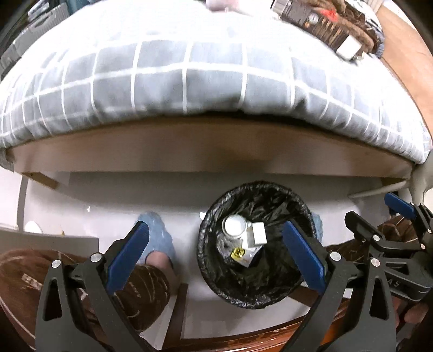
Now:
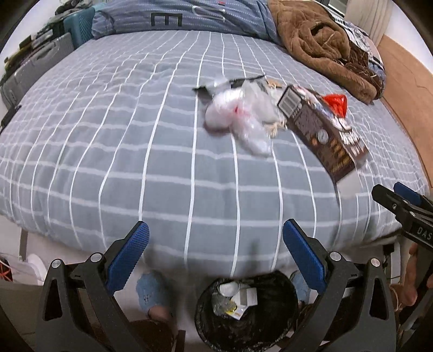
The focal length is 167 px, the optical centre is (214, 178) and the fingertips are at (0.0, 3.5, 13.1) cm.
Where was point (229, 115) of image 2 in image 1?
out of view
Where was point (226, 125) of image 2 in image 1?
[225, 2]
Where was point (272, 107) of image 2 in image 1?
[265, 6]
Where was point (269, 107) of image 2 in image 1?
[263, 7]
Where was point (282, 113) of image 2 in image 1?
[276, 12]
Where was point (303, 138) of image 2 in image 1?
[297, 25]
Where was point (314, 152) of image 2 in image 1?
[309, 32]
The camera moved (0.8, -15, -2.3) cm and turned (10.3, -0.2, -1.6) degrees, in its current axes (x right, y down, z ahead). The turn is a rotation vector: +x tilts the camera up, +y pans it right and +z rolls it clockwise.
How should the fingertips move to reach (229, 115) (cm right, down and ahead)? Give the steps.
Same point in image 1: out of view, so can't triangulate
Depth by eye ≈ 17.8 cm
Right of the camera ≈ 1.6 cm
Down from the camera ≈ -7.1 cm
From the fingertips = (right, down, depth) − fingertips = (1.6, -7.1, 17.8) − (0.0, 3.5, 13.1) = (1.6, -10.6, 4.7) cm
Between the fingers? no
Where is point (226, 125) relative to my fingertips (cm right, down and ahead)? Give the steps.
Same point in image 1: (225, 2)
Lens distortion: too large to triangulate
Depth by eye ≈ 19.1 cm
Right of the camera ≈ 1.3 cm
Down from the camera ≈ -6.2 cm
From the fingertips = (right, down, depth) − fingertips = (1.3, -6.2, 19.1) − (0.0, 3.5, 13.1) = (1.3, -9.7, 6.0) cm
Between the fingers? no
